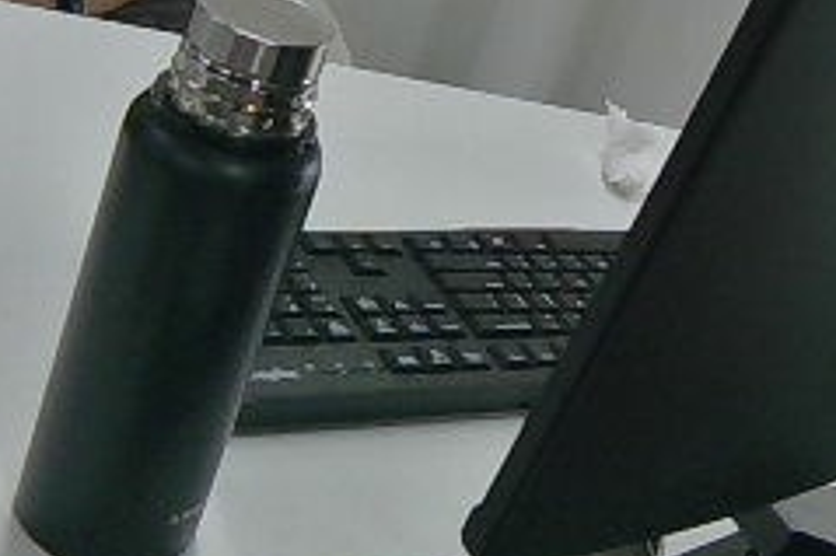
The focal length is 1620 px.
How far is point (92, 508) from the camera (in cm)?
59.8
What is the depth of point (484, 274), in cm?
88.1
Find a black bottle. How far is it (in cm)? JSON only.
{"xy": [215, 176], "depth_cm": 54.4}
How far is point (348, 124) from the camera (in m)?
1.017
